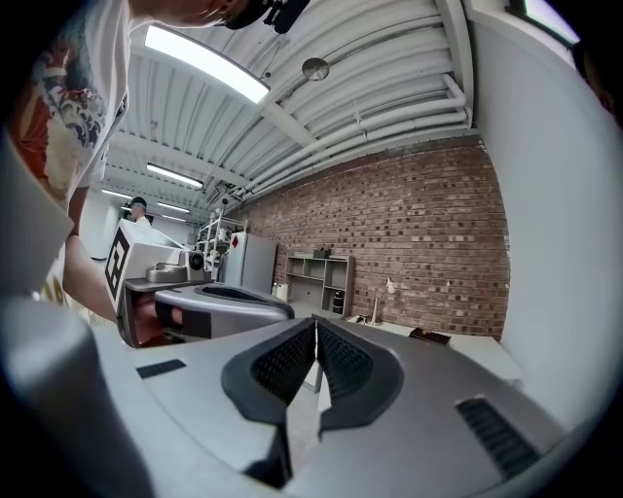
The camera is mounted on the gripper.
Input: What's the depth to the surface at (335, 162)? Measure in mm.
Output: 1808 mm.
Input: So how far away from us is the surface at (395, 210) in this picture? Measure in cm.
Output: 129.0 cm.
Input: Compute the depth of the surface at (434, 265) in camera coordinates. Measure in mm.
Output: 1021 mm.
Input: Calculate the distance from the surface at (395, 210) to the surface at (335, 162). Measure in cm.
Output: 106.4 cm.
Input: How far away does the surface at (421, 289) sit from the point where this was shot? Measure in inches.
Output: 41.7 in.
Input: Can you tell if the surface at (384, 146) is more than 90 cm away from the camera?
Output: Yes.
